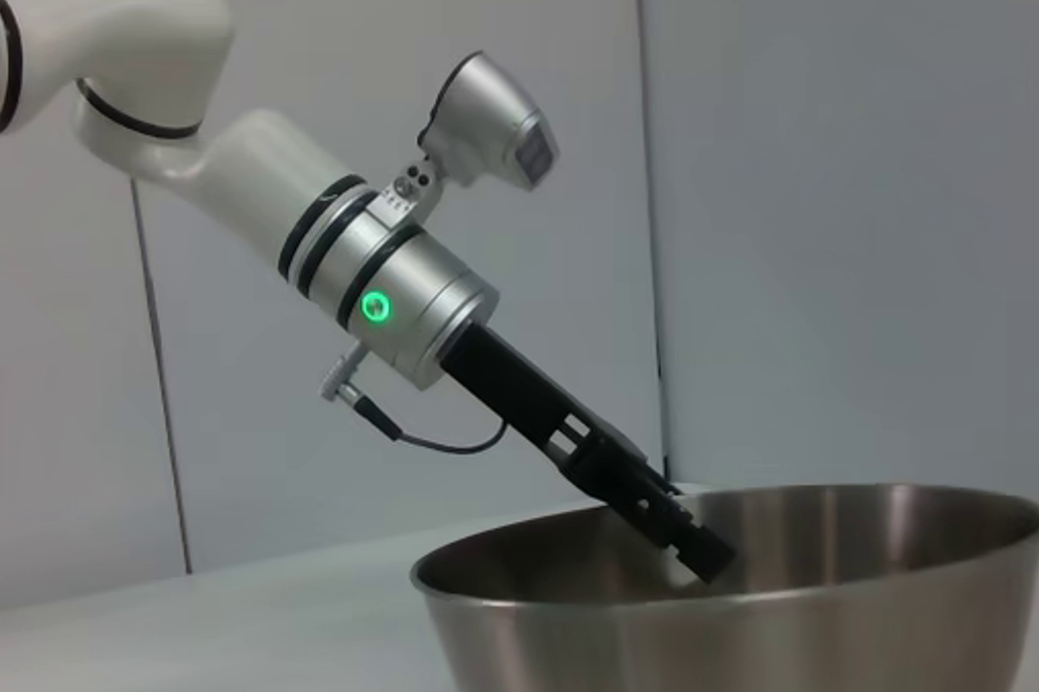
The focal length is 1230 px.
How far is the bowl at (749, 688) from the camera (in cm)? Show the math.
Physical size ≈ 17.8 cm
Opposite edges: (457, 683), (1020, 648)
Apparent size = √((1020 - 457)² + (683 - 648)²) = 564 px
Distance from the camera = focal length × physical size / apparent size = 1230 × 17.8 / 564 = 38.8 cm
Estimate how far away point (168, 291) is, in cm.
83.1
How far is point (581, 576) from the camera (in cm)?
52.3
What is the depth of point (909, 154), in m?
0.739
